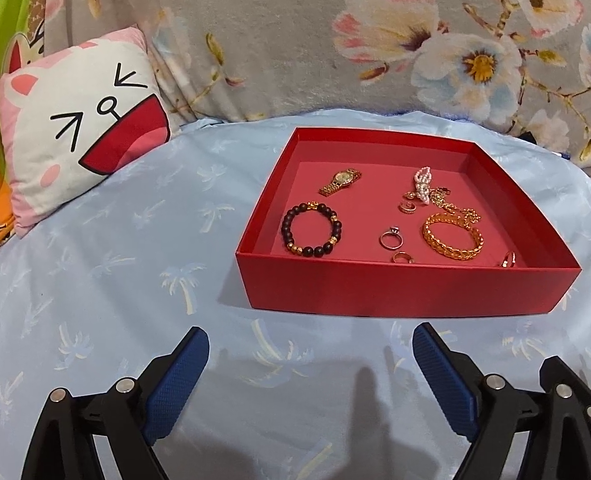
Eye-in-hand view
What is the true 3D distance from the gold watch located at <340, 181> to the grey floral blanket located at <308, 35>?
11.6 in
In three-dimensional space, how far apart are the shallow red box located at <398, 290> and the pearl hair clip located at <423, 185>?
I get 6.8 in.
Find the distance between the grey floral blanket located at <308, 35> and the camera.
14.6 in.
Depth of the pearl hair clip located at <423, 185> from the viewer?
Estimated at 10.6 in.
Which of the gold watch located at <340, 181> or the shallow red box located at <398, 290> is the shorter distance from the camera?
The shallow red box is in front.
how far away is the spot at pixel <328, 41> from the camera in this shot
I'd estimate 14.7 in.
